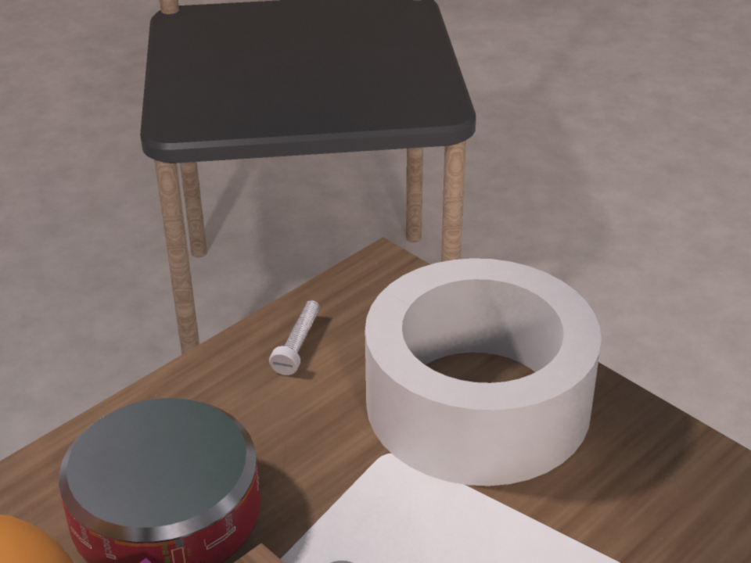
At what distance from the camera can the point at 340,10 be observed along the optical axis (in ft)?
6.059

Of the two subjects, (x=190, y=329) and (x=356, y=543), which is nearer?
(x=356, y=543)

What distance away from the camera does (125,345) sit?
6.362ft

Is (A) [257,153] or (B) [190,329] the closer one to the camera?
(A) [257,153]

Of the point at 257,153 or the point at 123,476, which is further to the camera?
the point at 257,153

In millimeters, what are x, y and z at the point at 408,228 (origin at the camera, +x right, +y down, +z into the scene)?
(59, -93, 2140)

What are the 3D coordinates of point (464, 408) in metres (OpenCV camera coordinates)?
(0.039, 0.055, 0.530)

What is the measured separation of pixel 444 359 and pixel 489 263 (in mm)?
56

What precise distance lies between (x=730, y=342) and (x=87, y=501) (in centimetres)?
158.2

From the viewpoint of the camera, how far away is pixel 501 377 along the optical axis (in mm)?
617

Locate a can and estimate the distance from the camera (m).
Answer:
(161, 485), 0.513 m

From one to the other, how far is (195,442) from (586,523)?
17.7cm

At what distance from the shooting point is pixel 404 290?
1.955 feet

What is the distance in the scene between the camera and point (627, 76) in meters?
2.634

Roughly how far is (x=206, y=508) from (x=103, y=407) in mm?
122

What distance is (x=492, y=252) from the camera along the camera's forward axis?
2127mm

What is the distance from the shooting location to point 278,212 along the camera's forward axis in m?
2.232

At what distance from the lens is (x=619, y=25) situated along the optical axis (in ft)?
9.281
